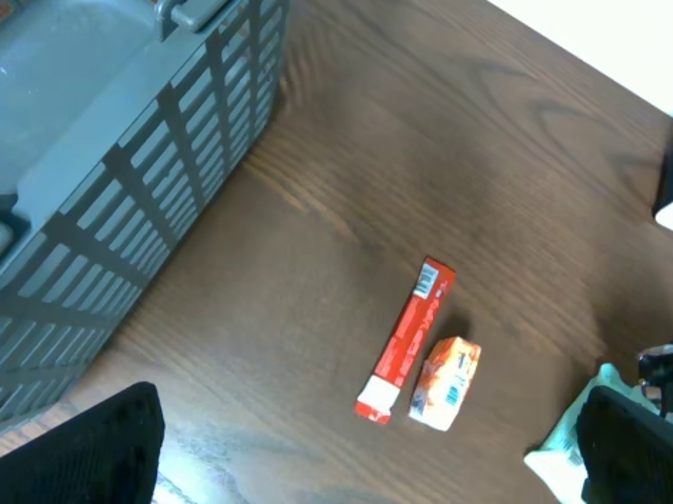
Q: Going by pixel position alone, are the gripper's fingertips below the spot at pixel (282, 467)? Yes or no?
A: no
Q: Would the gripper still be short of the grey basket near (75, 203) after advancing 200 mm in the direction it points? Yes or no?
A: no
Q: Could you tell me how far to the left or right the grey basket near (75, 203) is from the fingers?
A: left by 12.7 cm
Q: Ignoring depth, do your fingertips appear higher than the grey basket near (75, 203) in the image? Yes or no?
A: no
